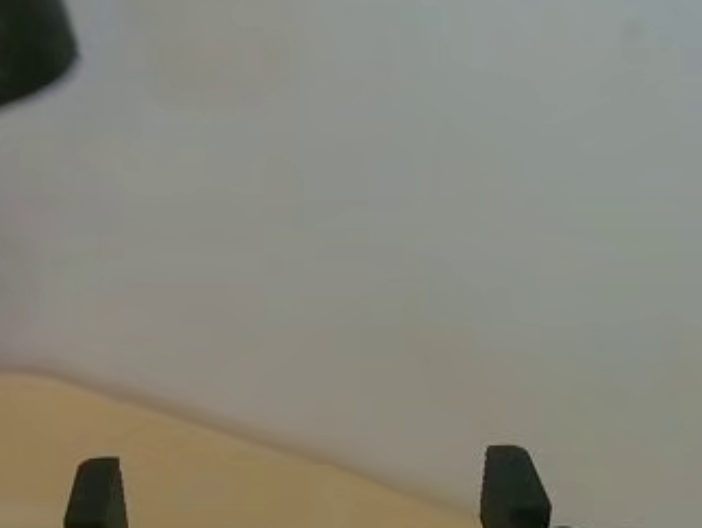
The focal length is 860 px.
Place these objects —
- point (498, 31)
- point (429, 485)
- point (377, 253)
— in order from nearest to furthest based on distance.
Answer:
point (498, 31) < point (377, 253) < point (429, 485)

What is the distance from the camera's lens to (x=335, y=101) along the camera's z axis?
295 mm

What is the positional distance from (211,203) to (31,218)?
0.074 metres

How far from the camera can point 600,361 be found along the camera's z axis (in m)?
0.324

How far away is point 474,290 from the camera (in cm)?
31.9

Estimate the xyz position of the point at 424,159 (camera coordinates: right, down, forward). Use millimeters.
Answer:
(25, -36, 301)

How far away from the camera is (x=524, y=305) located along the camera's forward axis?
32.0 cm

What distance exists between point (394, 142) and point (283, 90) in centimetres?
4.2

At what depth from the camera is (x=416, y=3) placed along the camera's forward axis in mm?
278

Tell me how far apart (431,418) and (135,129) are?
160mm

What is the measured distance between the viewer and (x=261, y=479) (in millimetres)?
338

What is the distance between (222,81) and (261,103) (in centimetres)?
1.5

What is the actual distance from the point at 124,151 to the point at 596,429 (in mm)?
206

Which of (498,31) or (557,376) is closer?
(498,31)

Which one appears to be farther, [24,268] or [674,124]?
[24,268]

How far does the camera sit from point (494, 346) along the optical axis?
0.327 m

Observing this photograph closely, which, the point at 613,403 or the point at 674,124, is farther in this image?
the point at 613,403

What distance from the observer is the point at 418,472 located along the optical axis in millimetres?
356

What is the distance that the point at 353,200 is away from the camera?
0.310 m

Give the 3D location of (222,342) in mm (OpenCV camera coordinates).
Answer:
(-52, 32, 342)

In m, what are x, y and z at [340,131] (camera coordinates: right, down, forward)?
(-0.004, -0.046, 0.299)

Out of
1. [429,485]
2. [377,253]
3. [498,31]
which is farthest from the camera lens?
[429,485]

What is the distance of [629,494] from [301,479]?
128 millimetres
